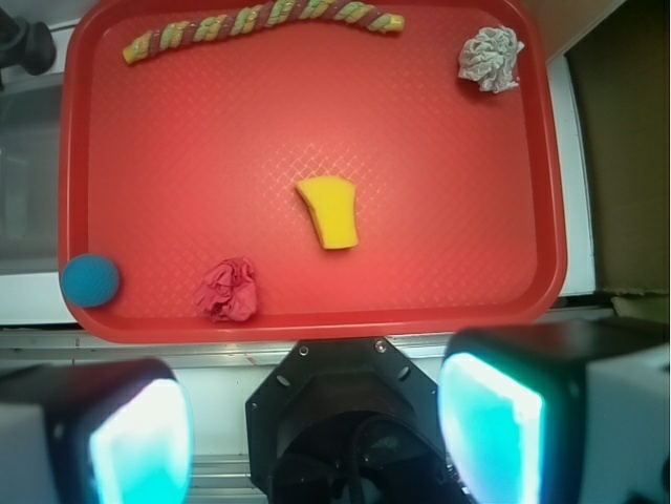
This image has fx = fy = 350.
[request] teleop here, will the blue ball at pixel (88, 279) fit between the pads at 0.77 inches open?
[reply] No
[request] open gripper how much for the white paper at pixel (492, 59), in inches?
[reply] 1.8 inches
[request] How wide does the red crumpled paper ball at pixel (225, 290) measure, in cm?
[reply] 4.6 centimetres
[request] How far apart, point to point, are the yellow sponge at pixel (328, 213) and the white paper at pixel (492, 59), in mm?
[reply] 174 millimetres
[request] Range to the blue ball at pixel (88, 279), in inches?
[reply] 9.9 inches
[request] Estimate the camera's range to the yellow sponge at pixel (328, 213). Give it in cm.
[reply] 27.2 centimetres
